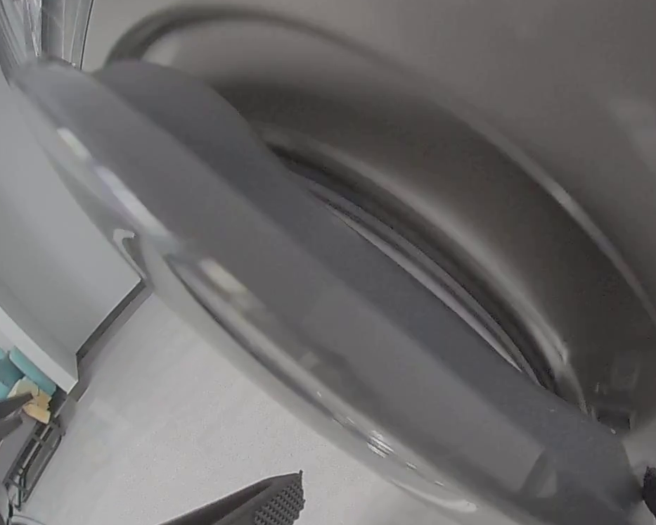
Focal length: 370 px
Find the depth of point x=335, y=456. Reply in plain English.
The camera is separated from point x=335, y=456 by 31.3 in.
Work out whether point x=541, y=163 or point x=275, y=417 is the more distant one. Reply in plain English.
Between point x=275, y=417 and point x=541, y=163, the one that lies farther from the camera is point x=275, y=417.
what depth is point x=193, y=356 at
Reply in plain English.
Along the camera's viewing axis, point x=193, y=356 is 68.8 in out.
